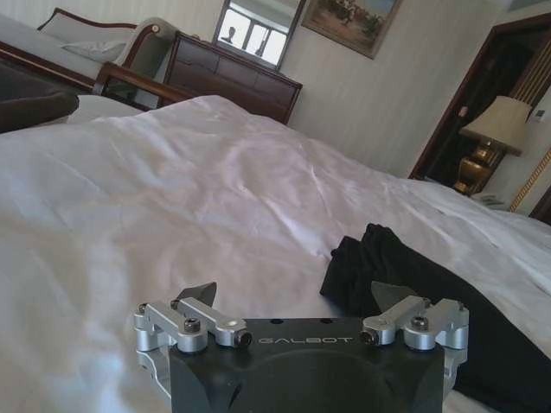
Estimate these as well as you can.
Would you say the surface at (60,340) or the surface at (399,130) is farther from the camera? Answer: The surface at (399,130).
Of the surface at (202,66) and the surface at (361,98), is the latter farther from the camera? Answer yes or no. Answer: Yes.
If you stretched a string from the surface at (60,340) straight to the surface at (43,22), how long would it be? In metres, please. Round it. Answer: It's about 4.0 metres.
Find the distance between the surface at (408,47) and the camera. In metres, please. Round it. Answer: I'd say 3.3 metres.
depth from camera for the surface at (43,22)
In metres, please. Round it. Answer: Close to 3.2 metres.
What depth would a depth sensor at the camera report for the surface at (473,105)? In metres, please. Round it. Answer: It's about 3.4 metres away.
